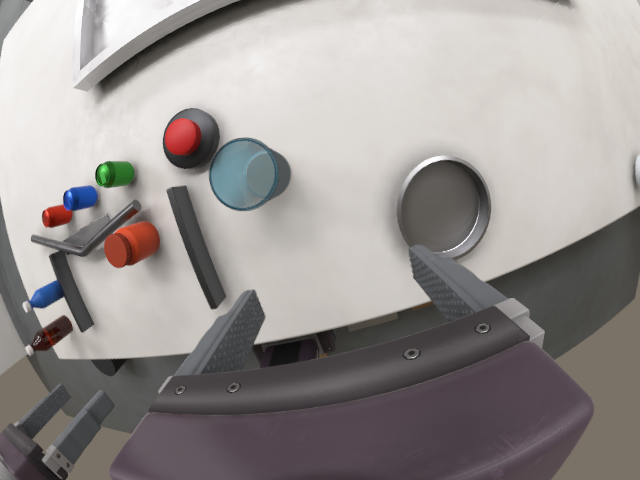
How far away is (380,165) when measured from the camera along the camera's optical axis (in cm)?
45.0

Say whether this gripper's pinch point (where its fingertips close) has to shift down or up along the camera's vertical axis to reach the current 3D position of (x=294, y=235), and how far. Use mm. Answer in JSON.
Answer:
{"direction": "up", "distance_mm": 40}

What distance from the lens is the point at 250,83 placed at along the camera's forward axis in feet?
1.376

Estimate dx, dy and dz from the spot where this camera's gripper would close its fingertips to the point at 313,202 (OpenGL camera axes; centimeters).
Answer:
(-2.1, 9.8, -28.6)

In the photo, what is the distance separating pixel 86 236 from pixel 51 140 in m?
0.326

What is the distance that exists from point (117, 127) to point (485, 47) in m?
0.814

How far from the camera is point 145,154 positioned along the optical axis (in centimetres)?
45.3

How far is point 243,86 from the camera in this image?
1.381ft

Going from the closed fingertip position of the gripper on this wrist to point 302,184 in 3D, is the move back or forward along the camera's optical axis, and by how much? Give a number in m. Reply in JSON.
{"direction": "forward", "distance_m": 0.279}

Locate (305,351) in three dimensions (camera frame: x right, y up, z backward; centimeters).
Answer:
(-6.1, -46.6, -104.8)

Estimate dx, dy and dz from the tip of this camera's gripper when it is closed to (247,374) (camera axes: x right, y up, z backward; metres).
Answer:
(-0.032, -0.009, 0.111)

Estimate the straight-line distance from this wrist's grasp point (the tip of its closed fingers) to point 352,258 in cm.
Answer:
31.3

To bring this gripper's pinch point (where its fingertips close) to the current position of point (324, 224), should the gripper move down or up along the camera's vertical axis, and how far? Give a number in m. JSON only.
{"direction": "up", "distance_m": 0.059}

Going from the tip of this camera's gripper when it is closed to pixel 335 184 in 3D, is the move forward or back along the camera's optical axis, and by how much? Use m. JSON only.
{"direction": "forward", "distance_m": 0.278}

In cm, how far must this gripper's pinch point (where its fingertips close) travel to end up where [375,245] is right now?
31.6

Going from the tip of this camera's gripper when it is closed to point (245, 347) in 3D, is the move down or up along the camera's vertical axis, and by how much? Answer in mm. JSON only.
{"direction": "down", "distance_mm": 31}

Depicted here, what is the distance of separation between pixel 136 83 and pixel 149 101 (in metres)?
0.069

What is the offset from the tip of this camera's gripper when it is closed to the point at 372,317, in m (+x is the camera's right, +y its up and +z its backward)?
(0.097, -0.127, -0.338)

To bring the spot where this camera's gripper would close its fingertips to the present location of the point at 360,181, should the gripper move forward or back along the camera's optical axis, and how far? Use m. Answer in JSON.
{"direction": "forward", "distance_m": 0.275}

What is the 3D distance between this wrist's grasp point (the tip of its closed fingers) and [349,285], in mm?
330
